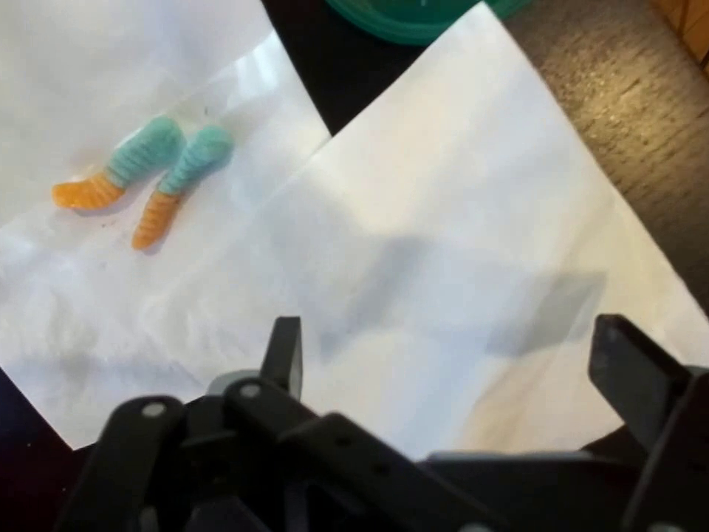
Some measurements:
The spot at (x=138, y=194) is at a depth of 201 mm.
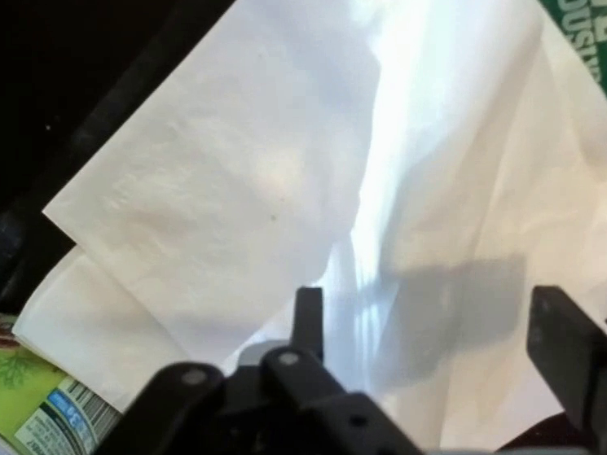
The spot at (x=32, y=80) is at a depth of 216 mm.
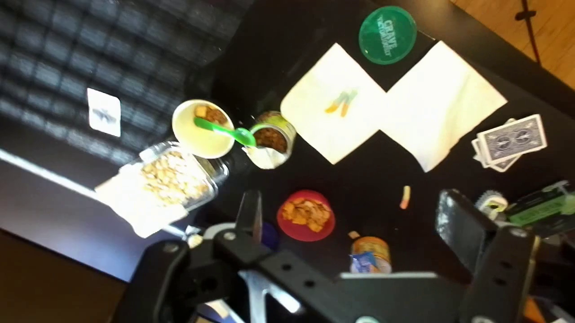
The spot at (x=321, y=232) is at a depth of 722 mm.
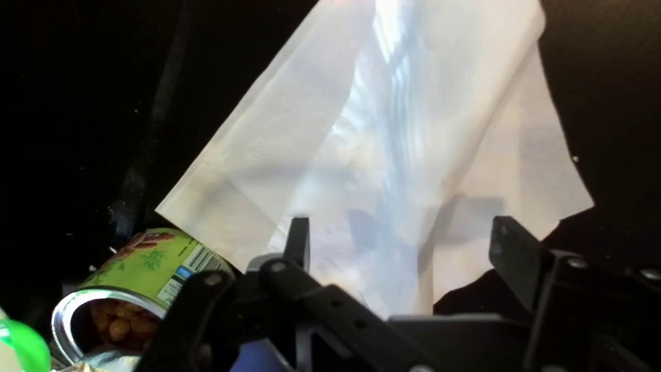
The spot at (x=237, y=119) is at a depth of 212 mm.
